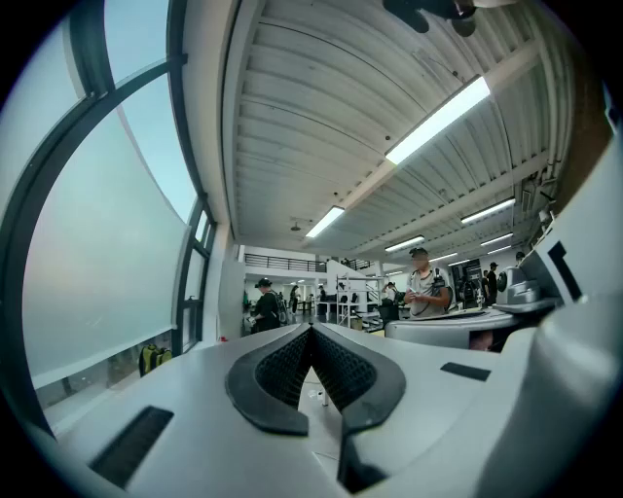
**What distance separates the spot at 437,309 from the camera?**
approx. 117.6 cm

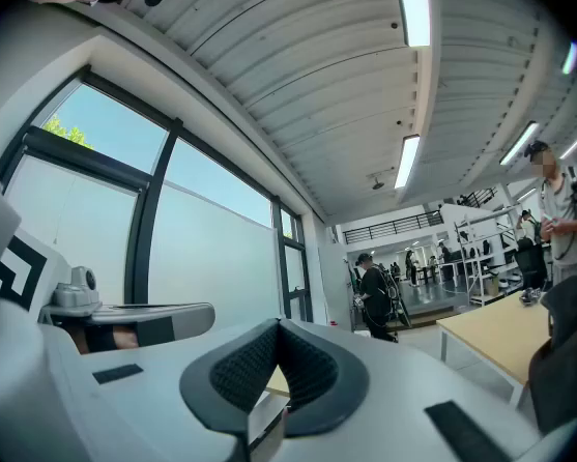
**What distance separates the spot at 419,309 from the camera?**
approx. 259.2 cm

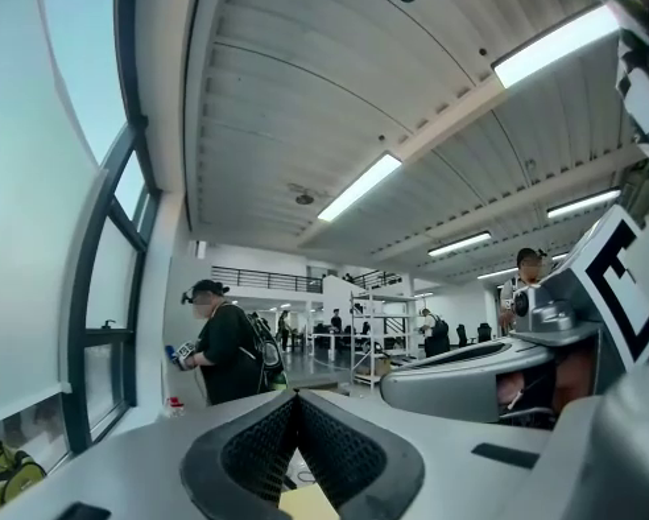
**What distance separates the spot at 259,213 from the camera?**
approx. 289.8 cm

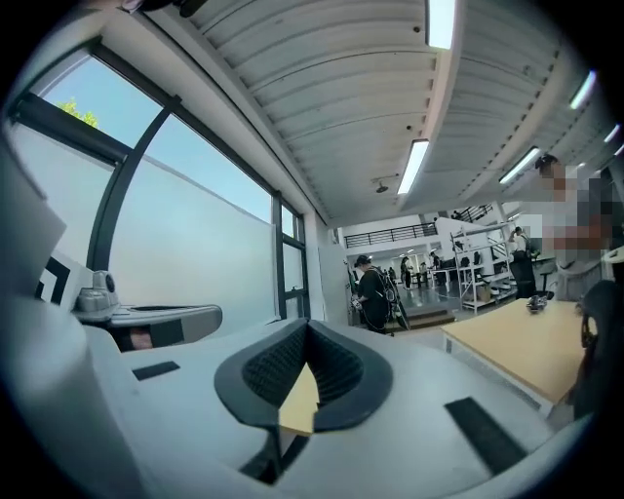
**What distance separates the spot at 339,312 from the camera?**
approx. 233.7 cm

